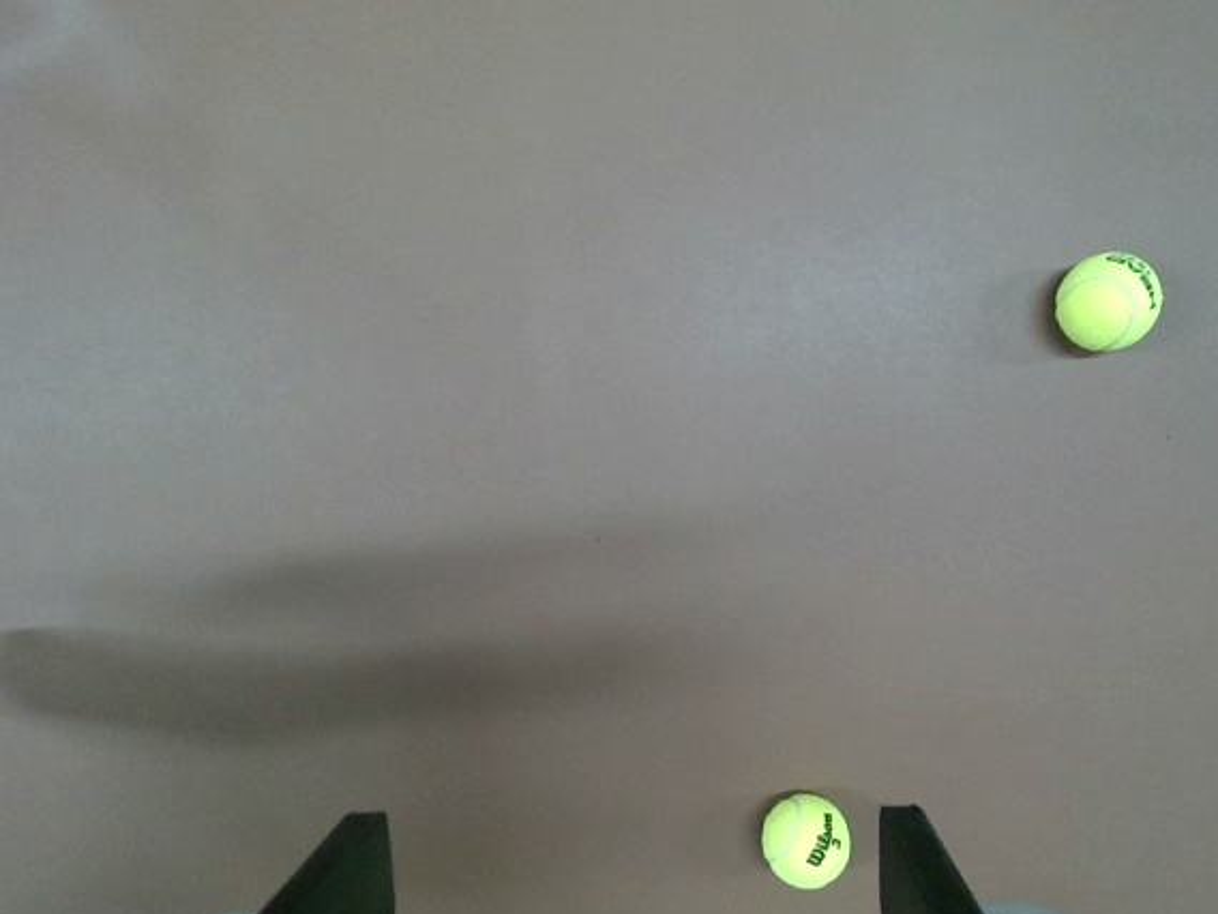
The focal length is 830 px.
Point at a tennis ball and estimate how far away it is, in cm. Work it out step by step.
Position in the image: (1107, 301)
Edge pixels: (1074, 267), (1143, 335)
Size in pixels = √((1143 − 1074)² + (335 − 267)²) = 97 px
Actual size ≈ 6.5 cm
Distance from the camera = focal length × actual size ÷ size in pixels = 830 × 6.5 ÷ 97 = 55.6 cm
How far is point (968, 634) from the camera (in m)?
0.652
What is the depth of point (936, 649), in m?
0.654
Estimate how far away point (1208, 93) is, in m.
0.583
